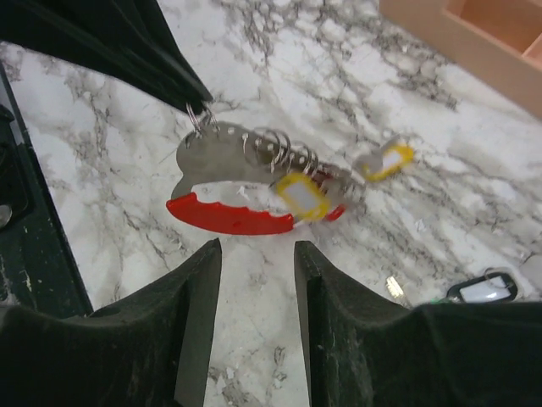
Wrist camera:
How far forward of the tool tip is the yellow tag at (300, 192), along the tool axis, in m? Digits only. 0.063
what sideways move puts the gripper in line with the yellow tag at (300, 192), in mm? 26 right
